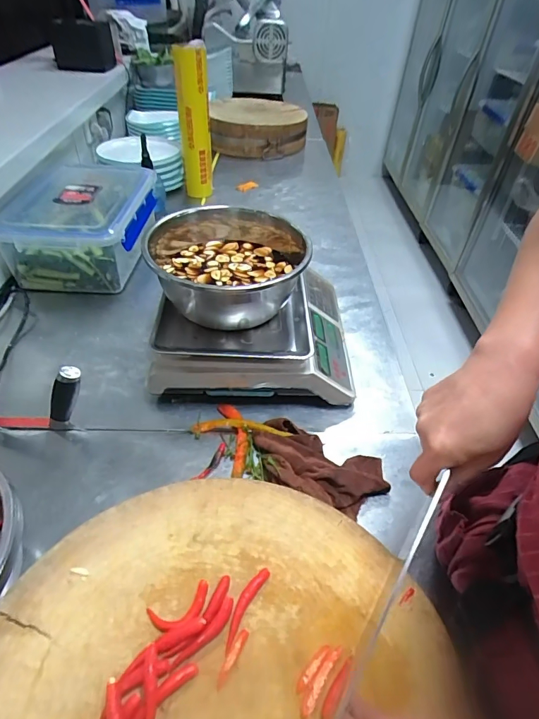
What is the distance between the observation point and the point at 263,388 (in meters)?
0.652

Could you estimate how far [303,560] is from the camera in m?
0.401

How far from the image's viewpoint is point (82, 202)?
90.5 centimetres

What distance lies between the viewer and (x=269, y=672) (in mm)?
339

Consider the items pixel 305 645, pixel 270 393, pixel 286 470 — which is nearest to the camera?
pixel 305 645

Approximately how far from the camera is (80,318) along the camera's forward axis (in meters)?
0.846

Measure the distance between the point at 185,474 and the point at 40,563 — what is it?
22.1 cm

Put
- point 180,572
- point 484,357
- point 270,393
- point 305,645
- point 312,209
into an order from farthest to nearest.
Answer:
point 312,209
point 270,393
point 180,572
point 305,645
point 484,357

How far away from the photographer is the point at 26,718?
1.024ft

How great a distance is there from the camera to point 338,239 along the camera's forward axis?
1.182 meters

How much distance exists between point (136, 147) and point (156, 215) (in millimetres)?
381

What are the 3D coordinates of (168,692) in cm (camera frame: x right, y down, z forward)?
(-8.0, 26.4, 32.6)

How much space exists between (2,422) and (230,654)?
51.1 cm

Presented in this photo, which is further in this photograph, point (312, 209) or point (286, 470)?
point (312, 209)

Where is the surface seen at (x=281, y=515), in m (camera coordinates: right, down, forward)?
(0.012, 0.164, 0.431)

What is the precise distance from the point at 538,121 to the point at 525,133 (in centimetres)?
6.8

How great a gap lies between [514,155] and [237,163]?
1475 millimetres

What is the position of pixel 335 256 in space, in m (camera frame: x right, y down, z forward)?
(0.178, -0.279, 1.111)

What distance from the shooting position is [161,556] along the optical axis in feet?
1.317

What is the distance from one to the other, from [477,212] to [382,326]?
196.4 centimetres

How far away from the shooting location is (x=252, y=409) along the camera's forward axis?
675mm

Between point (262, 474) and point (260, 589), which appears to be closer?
point (260, 589)

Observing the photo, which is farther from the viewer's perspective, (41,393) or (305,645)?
(41,393)
